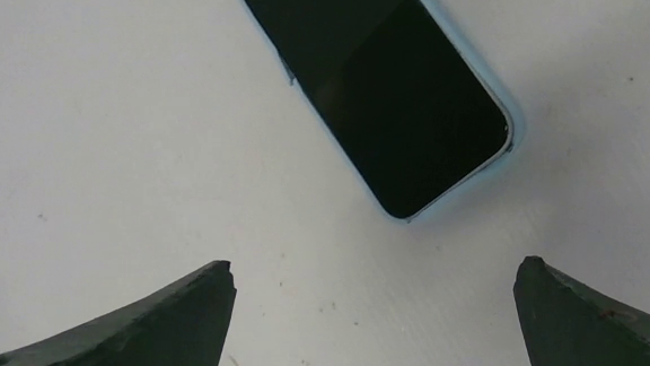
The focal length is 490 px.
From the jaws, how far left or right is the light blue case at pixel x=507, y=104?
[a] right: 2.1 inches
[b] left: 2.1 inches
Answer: a
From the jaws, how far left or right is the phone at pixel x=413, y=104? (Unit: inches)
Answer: Right: 0.6 inches
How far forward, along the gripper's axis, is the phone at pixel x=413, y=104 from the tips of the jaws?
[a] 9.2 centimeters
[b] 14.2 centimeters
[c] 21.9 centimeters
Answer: a
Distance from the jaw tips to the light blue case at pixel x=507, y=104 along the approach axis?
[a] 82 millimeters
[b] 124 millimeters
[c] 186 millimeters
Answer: a
